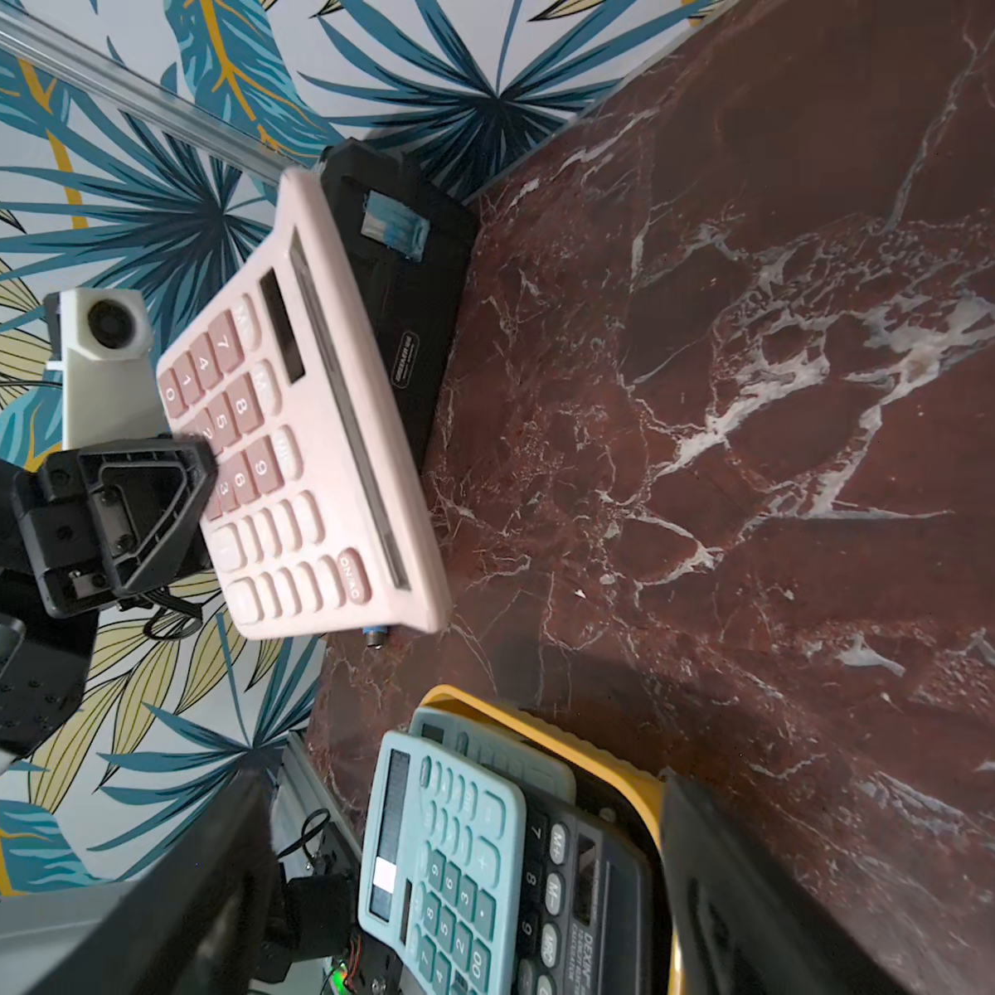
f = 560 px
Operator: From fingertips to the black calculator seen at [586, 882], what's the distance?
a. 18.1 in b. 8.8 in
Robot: b
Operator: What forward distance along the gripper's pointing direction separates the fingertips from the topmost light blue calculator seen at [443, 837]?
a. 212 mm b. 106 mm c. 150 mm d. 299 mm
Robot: c
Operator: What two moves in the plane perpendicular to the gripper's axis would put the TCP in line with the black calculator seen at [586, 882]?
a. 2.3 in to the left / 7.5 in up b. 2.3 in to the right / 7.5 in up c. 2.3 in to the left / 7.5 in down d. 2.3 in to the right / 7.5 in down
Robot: d
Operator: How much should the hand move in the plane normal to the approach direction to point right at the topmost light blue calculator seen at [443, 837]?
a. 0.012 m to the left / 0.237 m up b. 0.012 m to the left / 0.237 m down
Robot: b
